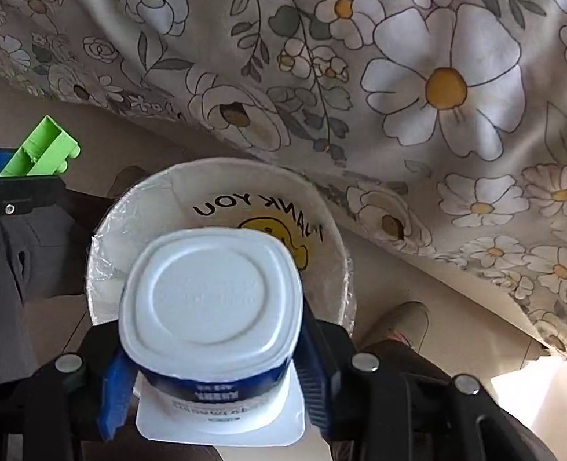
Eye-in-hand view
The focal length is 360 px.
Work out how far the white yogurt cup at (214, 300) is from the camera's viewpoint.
84 mm
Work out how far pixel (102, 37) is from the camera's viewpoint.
224 mm
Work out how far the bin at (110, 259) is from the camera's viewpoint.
336 mm
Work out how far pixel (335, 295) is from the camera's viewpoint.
295 mm
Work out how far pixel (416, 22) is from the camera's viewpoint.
126 mm
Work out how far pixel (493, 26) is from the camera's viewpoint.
109 mm
